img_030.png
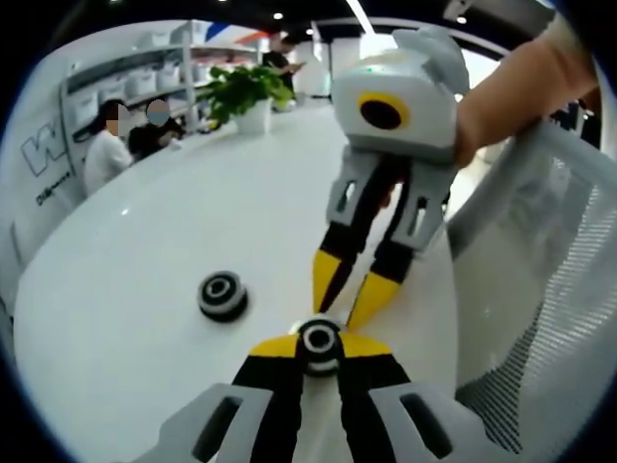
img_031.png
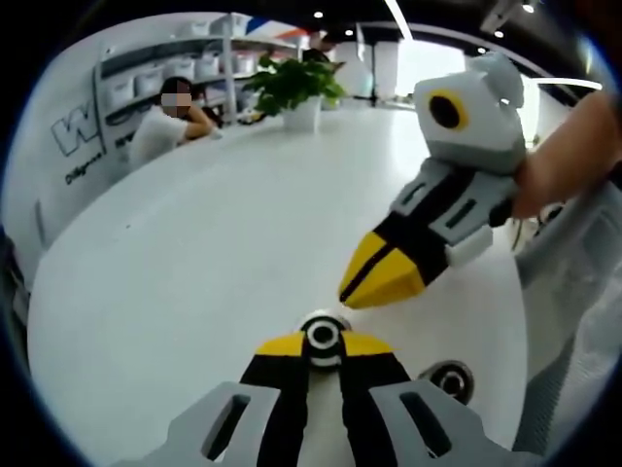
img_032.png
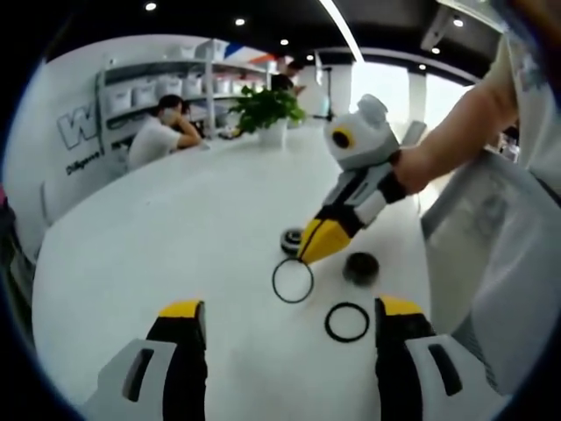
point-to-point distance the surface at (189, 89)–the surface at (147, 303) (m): 2.450
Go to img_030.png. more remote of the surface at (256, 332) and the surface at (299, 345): surface at (256, 332)
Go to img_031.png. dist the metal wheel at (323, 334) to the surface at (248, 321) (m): 0.065
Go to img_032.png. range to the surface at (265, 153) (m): 0.715
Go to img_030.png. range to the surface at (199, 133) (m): 1.029
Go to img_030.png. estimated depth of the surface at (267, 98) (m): 0.665
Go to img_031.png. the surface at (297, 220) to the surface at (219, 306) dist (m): 0.138
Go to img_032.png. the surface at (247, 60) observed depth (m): 2.798
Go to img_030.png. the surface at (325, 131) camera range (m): 0.661
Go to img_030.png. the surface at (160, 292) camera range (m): 0.175
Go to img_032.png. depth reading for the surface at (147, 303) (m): 0.165
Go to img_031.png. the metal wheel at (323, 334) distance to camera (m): 0.126
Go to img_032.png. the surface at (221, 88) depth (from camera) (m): 2.134
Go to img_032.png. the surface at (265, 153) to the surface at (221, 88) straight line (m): 2.315
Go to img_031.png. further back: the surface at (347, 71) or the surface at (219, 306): surface at (347, 71)
